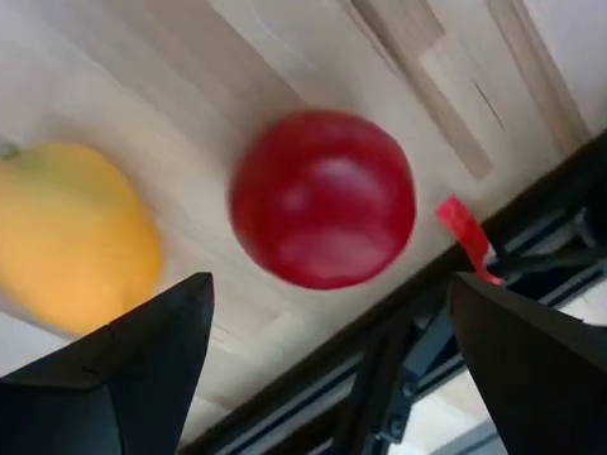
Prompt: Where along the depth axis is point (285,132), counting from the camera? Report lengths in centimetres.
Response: around 15.7 cm

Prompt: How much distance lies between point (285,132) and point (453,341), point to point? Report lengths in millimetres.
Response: around 157 mm

